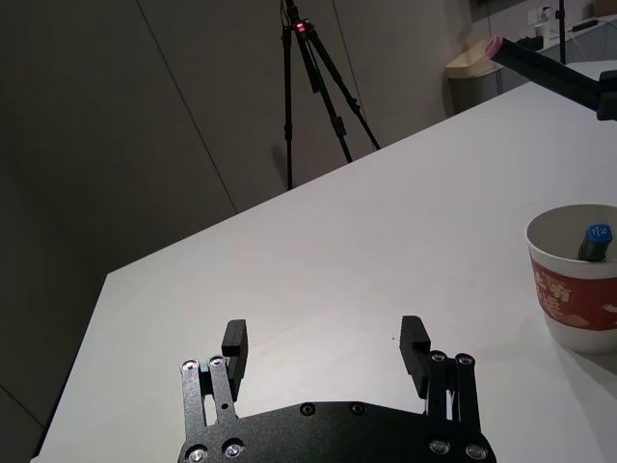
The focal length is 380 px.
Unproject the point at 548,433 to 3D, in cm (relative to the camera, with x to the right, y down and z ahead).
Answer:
(19.6, 16.1, 30.6)

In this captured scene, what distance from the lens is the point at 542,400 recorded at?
32.9 centimetres

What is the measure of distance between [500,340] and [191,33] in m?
3.198

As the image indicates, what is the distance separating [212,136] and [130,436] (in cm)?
312.2

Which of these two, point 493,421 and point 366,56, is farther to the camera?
point 366,56

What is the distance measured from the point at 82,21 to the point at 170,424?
3075 millimetres

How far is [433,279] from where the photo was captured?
1.674ft

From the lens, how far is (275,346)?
1.701ft

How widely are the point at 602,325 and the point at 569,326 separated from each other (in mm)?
25

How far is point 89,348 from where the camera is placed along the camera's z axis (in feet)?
2.416

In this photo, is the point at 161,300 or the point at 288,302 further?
the point at 161,300

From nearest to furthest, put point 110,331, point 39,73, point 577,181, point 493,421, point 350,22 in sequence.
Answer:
1. point 493,421
2. point 577,181
3. point 110,331
4. point 39,73
5. point 350,22

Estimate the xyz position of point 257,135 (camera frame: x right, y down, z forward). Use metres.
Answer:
(-0.456, -0.925, 3.506)

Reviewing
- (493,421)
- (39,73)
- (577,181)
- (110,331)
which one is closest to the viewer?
(493,421)

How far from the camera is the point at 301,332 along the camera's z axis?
52.4 centimetres

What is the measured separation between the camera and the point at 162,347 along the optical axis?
62.7cm

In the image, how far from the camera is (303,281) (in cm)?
63.2

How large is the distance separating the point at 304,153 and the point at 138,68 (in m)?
1.546

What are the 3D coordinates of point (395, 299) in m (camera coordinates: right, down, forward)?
(0.118, 0.085, 0.505)

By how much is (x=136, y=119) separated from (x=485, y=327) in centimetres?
319.5

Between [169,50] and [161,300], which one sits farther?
[169,50]

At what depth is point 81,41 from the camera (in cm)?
264.9

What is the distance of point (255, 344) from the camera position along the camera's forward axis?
53.7 cm
